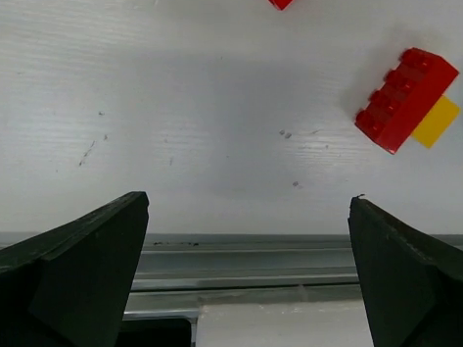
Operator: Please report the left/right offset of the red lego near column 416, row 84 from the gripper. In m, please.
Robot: Right by 0.099 metres
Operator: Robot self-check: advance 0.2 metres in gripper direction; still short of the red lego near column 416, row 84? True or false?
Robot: False
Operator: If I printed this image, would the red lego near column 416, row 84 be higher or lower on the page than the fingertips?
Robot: Higher
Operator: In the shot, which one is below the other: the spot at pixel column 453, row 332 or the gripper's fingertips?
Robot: The spot at pixel column 453, row 332
